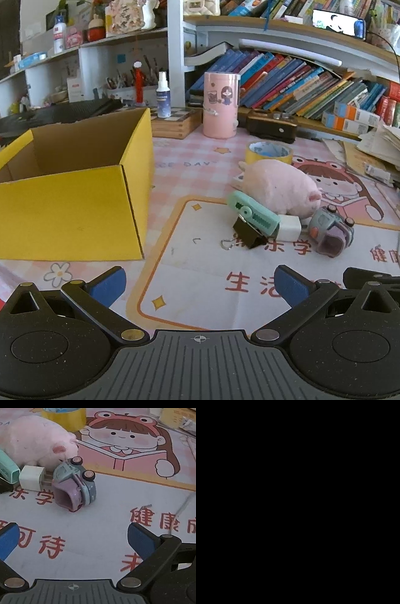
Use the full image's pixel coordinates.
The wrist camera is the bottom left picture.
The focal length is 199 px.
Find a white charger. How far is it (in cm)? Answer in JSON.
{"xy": [32, 481], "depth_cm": 24.9}
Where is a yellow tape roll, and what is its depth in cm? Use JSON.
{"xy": [65, 413], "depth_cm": 34.7}
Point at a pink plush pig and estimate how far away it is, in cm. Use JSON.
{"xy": [40, 442], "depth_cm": 24.9}
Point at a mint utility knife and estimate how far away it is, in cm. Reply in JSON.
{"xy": [4, 464], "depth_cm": 24.8}
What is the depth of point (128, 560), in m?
0.18
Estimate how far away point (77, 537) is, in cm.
21.0
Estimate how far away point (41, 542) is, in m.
0.21
